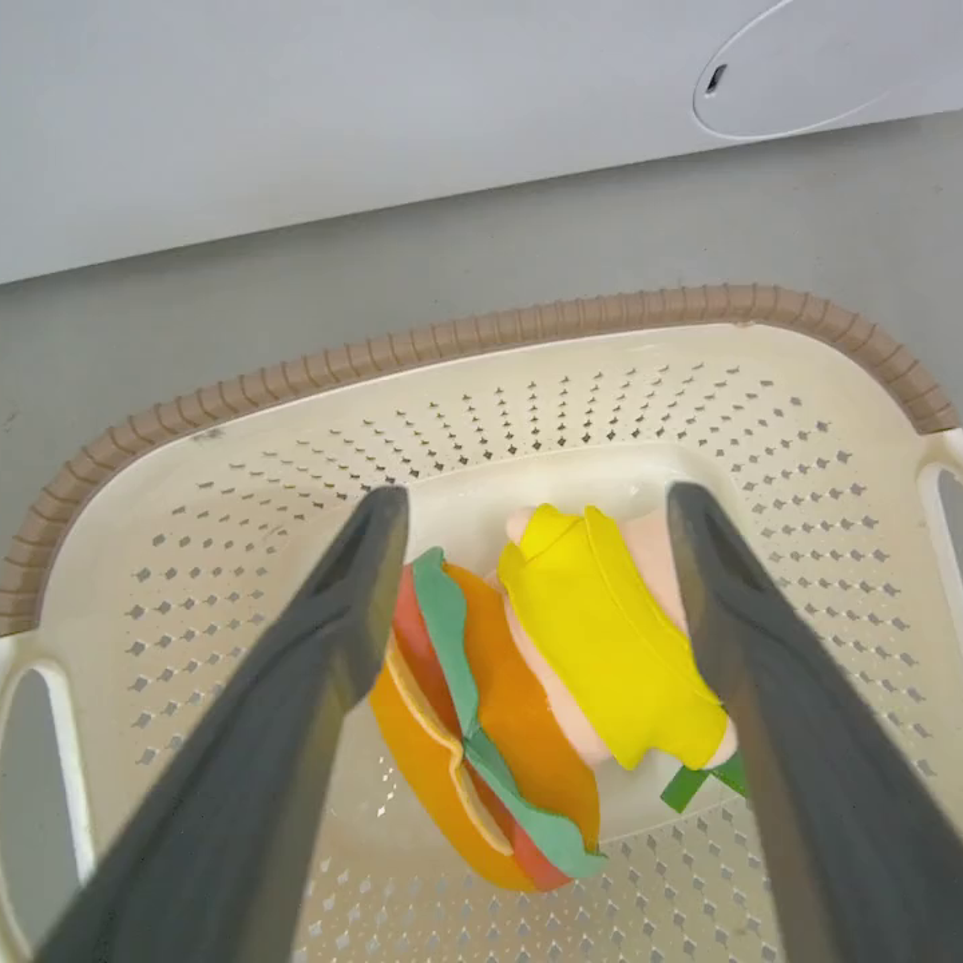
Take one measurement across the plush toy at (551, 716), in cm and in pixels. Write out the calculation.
Real size ≈ 12.6 cm
Edge pixels: (500, 556), (600, 865)
Apparent size = √((600 - 500)² + (865 - 556)²) = 325 px
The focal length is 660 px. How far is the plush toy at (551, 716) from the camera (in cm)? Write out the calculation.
Depth = focal length × real size / apparent size = 660 × 12.6 / 325 = 25.6 cm
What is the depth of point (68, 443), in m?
0.363
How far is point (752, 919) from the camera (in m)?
0.241
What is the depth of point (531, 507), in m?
0.331
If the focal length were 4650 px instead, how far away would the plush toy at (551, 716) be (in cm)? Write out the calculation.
Depth = focal length × real size / apparent size = 4650 × 12.6 / 325 = 180.3 cm
